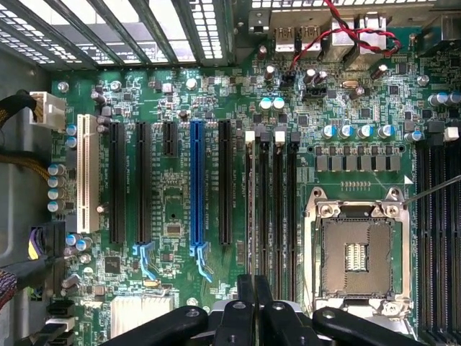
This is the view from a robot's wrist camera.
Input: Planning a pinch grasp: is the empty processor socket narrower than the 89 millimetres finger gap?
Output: yes
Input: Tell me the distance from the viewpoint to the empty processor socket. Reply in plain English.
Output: Around 207 millimetres.
